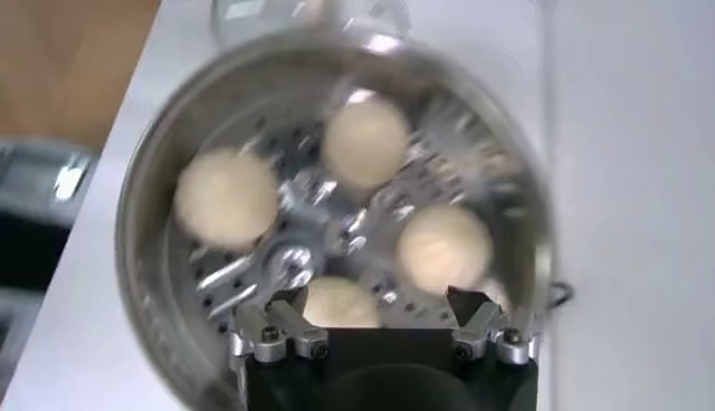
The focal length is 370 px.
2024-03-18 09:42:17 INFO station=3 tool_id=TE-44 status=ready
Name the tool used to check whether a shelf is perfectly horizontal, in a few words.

A spirit level

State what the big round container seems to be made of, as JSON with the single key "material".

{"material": "metal"}

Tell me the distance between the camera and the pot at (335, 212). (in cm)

31.8 centimetres

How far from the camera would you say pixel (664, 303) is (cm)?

49.0 centimetres

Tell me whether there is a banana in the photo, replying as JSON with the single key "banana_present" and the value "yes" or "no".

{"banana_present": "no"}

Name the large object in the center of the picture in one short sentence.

It is a round metal pot with a perforated bottom.

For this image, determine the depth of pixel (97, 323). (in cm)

38.4 centimetres

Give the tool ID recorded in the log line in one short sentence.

The tool ID is TE-44.

